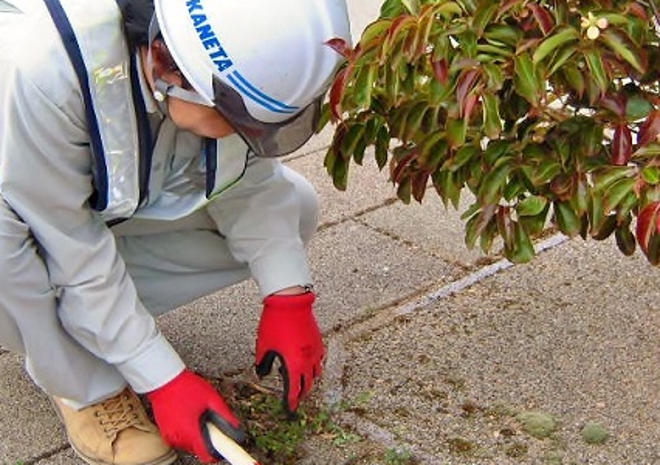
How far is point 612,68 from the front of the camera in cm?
226

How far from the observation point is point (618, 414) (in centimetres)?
304

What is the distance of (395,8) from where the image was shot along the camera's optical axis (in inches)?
99.7

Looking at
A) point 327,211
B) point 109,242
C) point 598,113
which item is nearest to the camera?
point 598,113

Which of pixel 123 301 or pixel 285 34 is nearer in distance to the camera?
pixel 285 34

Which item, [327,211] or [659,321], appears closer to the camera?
[659,321]

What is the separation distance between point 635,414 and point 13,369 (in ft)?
4.76

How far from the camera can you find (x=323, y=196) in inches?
167

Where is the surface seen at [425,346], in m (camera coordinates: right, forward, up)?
(0.23, 3.33, -0.27)

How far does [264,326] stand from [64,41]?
809mm

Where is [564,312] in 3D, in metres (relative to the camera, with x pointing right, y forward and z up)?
(0.58, 3.46, -0.20)

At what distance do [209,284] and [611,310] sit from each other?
1.01 metres

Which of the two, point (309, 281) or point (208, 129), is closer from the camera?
point (208, 129)

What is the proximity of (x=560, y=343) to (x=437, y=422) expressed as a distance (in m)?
0.45

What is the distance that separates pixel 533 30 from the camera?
7.63 ft

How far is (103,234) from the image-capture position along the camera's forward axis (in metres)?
2.83

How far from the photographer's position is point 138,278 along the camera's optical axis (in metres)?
3.15

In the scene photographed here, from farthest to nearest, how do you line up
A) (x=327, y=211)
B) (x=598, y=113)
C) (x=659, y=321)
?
(x=327, y=211)
(x=659, y=321)
(x=598, y=113)

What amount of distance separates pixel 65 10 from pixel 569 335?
1.48 meters

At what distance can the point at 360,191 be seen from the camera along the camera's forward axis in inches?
167

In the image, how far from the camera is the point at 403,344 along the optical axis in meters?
3.35

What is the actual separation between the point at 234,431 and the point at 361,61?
85 cm

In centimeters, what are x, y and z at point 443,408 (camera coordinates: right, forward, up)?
(25, 309, -39)
